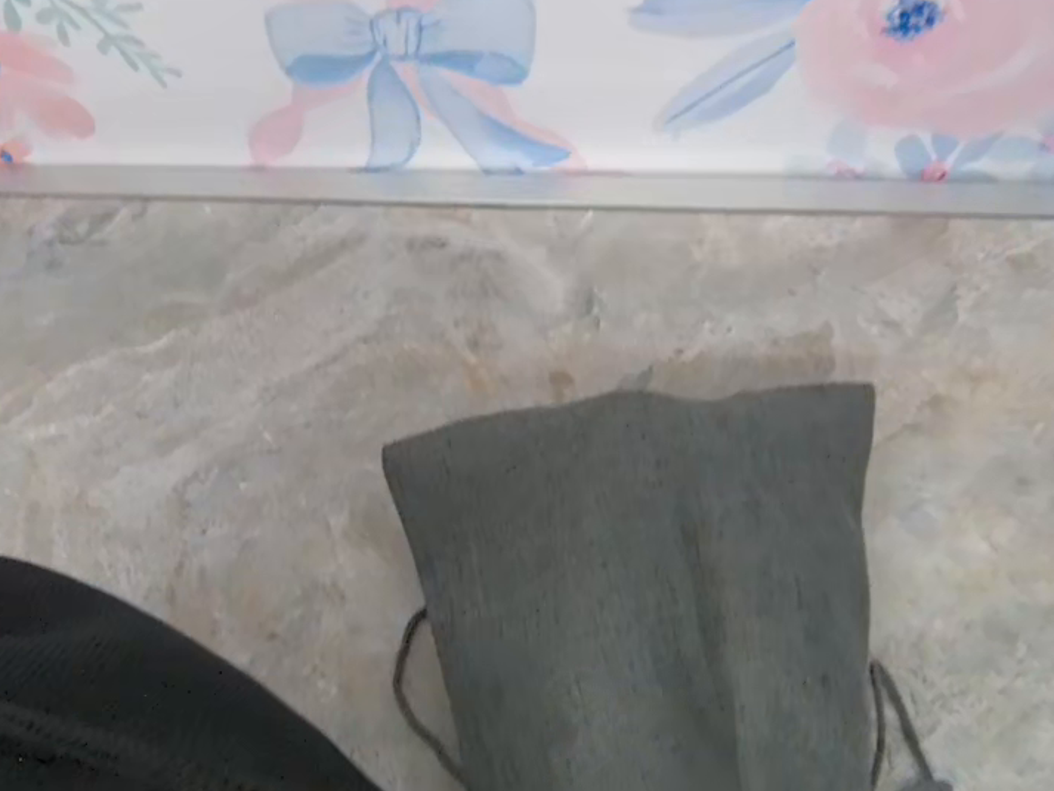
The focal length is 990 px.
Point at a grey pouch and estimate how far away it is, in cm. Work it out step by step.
Location: (645, 664)
Edges: (457, 752), (875, 739)
Size in pixels = √((875 − 457)² + (752 − 739)²) = 418 px
Actual size ≈ 14.8 cm
Distance = focal length × actual size / size in pixels = 990 × 14.8 / 418 = 35.1 cm
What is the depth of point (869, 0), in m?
0.444
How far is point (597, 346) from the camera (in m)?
0.516
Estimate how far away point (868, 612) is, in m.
0.386
